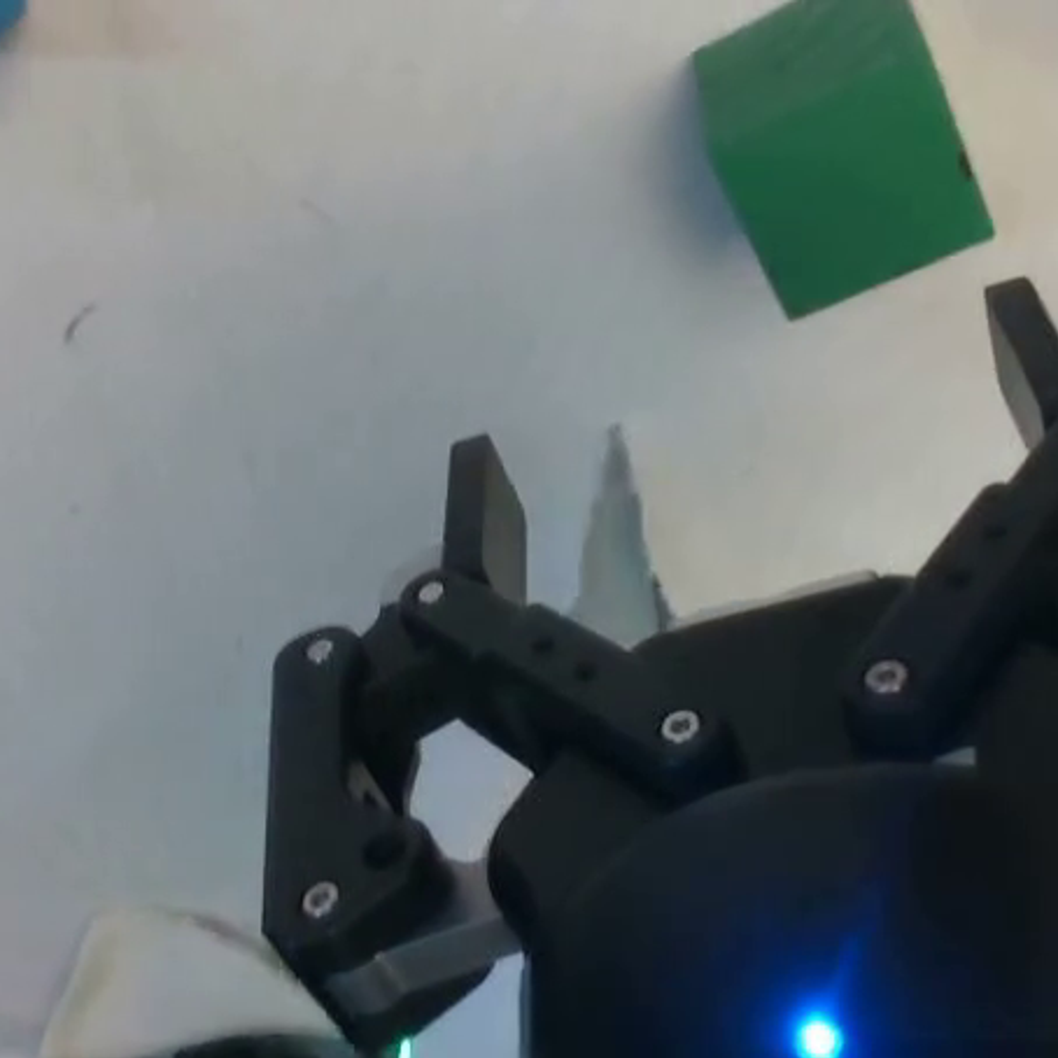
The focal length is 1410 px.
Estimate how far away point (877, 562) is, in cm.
44.4
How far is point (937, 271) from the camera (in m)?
0.376
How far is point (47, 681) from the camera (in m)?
0.499
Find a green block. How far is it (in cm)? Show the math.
Location: (833, 138)
Opposite edges: (725, 188), (945, 100)
Size in the image = √((945 - 725)² + (188 - 100)²) = 237 px
Physical size ≈ 4.7 cm
Distance from the camera = focal length × physical size / size in the image = 1410 × 4.7 / 237 = 28.0 cm
